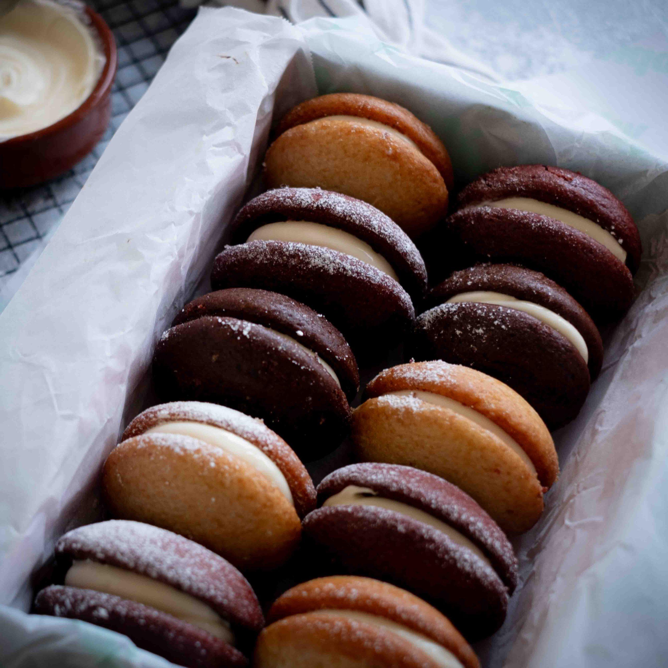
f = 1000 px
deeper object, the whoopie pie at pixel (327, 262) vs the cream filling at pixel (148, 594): the whoopie pie
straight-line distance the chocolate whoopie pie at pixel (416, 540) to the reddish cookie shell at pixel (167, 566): 75 millimetres
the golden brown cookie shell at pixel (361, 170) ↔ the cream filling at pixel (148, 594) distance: 190 millimetres
